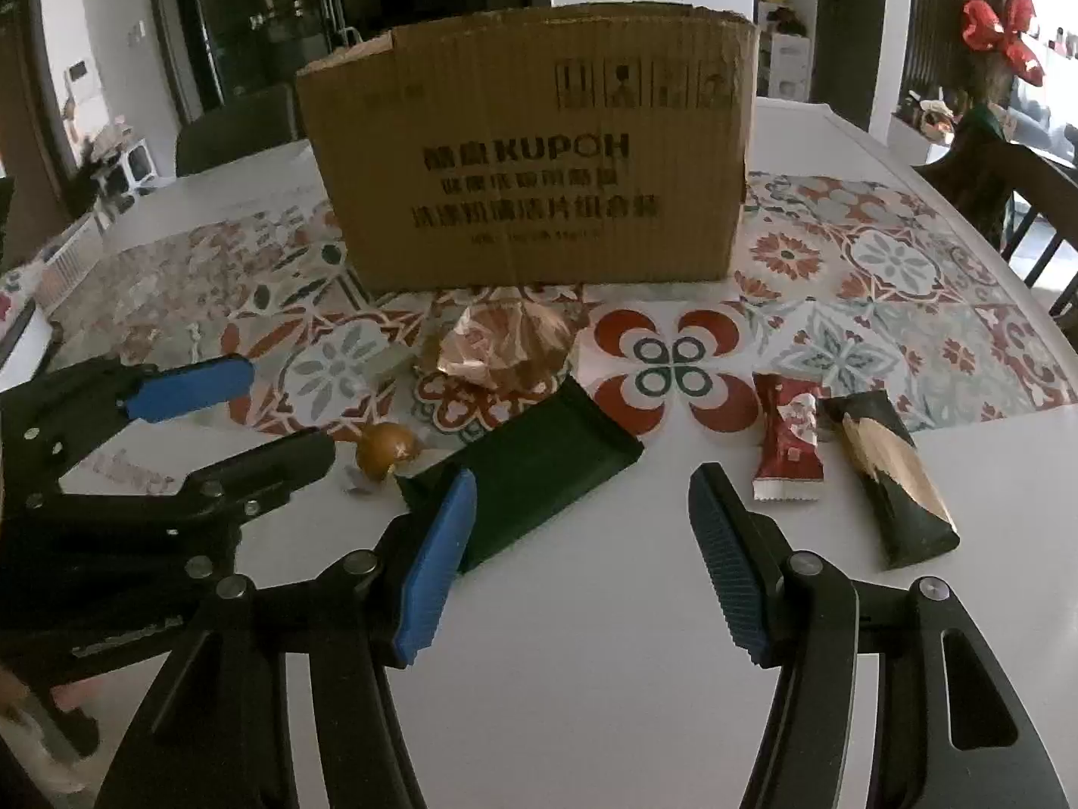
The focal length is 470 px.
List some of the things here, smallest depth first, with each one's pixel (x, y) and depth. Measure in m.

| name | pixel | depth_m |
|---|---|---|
| dark green packet | [915, 526] | 0.139 |
| red candy packet | [790, 467] | 0.163 |
| dark green packet | [526, 470] | 0.176 |
| small orange ball | [381, 446] | 0.181 |
| crumpled copper wrapper | [507, 345] | 0.202 |
| cardboard box | [598, 142] | 0.206 |
| patterned table runner | [851, 285] | 0.262 |
| brown wooden chair | [250, 123] | 0.641 |

